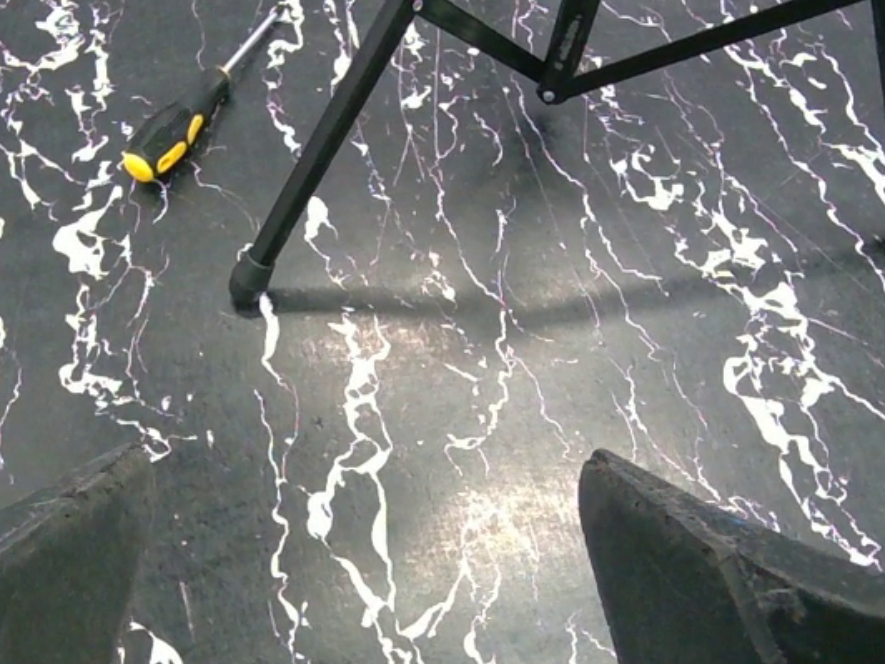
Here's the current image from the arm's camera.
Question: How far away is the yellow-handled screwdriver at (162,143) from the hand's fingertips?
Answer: 0.29 m

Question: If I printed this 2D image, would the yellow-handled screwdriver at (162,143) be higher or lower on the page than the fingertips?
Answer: higher

